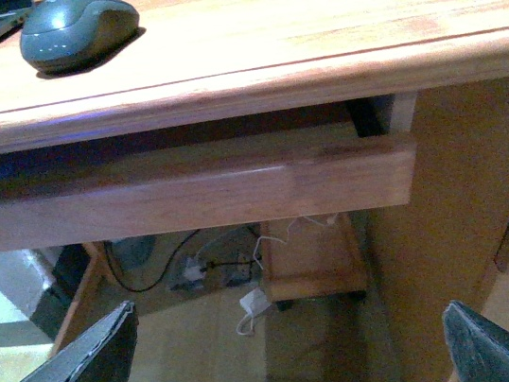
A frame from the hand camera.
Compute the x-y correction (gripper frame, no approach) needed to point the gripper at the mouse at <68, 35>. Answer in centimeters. 12.8 cm left / 5.9 cm up
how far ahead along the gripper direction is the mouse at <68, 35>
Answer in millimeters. Roughly 192 mm
